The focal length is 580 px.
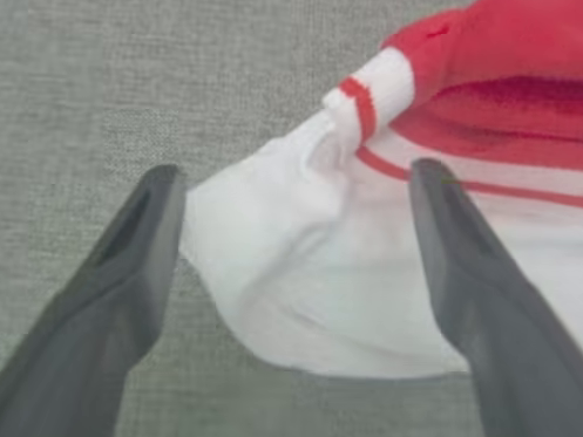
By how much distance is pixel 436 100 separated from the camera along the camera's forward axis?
14.8 cm

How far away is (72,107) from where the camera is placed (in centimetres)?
16.4

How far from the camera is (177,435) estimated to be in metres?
0.146

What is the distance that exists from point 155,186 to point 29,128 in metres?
0.088

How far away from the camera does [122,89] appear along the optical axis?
16.6cm

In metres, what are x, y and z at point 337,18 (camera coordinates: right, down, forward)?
(0.014, -0.064, 0.177)

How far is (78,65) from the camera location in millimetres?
168

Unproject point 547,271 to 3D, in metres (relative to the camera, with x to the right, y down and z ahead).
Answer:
(0.064, 0.013, 0.143)

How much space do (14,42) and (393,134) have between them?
116 mm

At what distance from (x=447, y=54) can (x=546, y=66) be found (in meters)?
0.025

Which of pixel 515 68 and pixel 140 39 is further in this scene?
pixel 140 39

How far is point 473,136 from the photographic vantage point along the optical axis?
15.3cm

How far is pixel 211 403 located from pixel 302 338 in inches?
1.05

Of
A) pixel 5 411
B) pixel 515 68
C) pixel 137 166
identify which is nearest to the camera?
pixel 5 411

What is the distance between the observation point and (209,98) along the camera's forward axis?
16.6 cm

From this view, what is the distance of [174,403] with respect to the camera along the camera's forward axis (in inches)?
5.80

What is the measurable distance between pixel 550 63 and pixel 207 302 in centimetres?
10.3

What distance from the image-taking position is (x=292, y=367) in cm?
15.0

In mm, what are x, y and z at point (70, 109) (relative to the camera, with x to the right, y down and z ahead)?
(-63, -31, 164)

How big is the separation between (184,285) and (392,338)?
2.15 inches

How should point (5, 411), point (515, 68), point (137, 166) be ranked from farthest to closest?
point (137, 166) → point (515, 68) → point (5, 411)

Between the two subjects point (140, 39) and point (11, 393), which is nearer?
point (11, 393)

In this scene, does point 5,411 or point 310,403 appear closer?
point 5,411
